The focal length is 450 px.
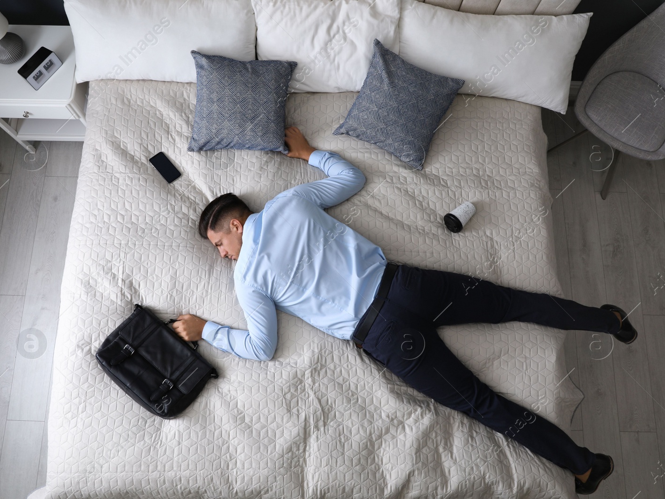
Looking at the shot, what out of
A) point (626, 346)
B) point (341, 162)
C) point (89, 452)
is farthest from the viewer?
point (626, 346)

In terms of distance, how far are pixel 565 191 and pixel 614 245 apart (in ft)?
1.22

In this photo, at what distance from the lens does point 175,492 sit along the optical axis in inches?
59.4

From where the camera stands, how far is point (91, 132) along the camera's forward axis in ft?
6.23

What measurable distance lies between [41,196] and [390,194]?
1.82 m

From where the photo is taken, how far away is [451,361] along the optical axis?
163cm

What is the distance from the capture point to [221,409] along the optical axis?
1.57 meters

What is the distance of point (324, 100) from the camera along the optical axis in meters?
2.05

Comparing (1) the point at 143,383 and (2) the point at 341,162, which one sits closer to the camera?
(1) the point at 143,383

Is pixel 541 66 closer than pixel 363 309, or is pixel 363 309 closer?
pixel 363 309

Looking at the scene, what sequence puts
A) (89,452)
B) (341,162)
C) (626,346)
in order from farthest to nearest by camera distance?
1. (626,346)
2. (341,162)
3. (89,452)

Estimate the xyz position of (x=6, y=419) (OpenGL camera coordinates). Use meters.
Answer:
(-1.49, -0.78, -2.00)

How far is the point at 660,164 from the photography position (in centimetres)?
262

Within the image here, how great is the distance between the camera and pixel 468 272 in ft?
5.91

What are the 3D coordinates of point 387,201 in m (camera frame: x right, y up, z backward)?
(0.23, 0.20, -1.88)

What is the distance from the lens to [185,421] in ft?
5.09

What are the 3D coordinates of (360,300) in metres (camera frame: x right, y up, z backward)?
(0.10, -0.18, -1.65)

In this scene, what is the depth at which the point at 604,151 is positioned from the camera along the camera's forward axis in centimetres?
260

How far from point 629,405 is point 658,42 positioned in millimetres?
1771

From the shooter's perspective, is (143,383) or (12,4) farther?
(12,4)

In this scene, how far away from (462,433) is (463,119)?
1.31 m

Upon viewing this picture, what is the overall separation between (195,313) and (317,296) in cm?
47

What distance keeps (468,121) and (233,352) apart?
141cm
